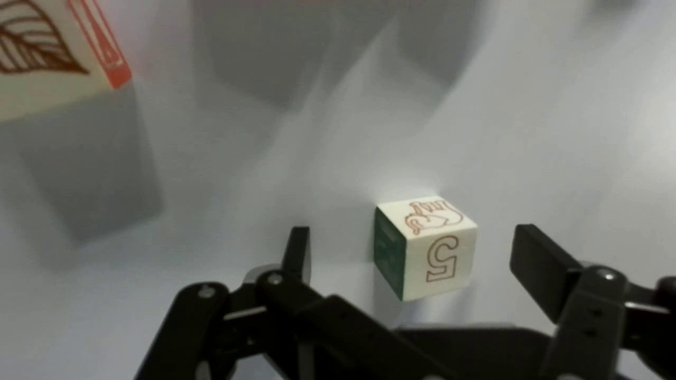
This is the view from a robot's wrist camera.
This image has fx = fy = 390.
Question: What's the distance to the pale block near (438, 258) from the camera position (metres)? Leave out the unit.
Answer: 0.147

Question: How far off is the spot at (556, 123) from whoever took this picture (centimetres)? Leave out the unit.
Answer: 17.7

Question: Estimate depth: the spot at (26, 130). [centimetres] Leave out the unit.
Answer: 12.1

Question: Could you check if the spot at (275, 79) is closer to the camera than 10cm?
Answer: no

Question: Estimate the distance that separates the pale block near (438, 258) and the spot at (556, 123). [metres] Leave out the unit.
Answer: 0.088

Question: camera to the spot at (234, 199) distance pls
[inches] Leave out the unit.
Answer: 5.8

